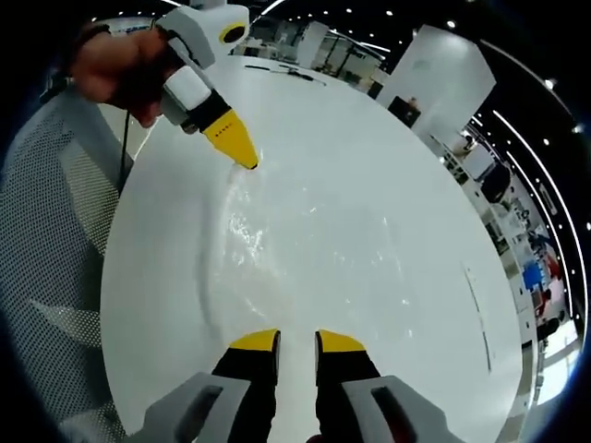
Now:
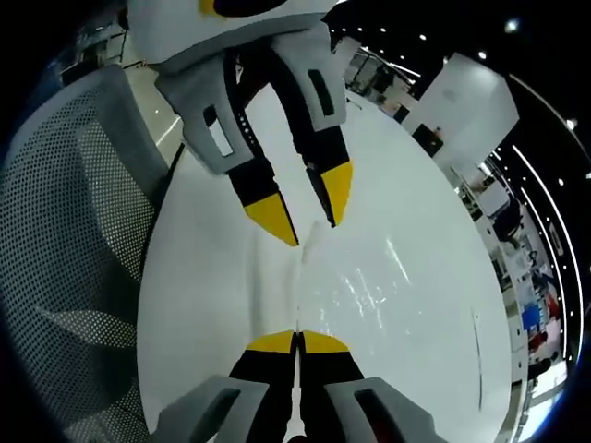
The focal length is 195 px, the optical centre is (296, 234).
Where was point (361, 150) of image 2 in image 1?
[320, 118]
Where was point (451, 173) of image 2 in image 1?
[431, 141]
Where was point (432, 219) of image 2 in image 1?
[404, 175]
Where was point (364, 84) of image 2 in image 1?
[336, 66]
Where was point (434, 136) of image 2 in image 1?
[410, 106]
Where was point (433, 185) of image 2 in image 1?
[407, 148]
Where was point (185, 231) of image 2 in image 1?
[140, 200]
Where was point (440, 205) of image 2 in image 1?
[415, 164]
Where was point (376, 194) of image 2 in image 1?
[333, 152]
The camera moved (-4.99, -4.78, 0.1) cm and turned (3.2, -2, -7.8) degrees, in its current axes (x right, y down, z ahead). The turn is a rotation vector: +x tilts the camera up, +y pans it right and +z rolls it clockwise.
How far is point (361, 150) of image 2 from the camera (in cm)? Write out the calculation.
Same point in image 1: (320, 118)
Lens distortion: too large to triangulate
Depth: about 44.7 cm
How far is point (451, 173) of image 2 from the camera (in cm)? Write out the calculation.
Same point in image 1: (431, 141)
Lens distortion: too large to triangulate
Depth: about 166.0 cm
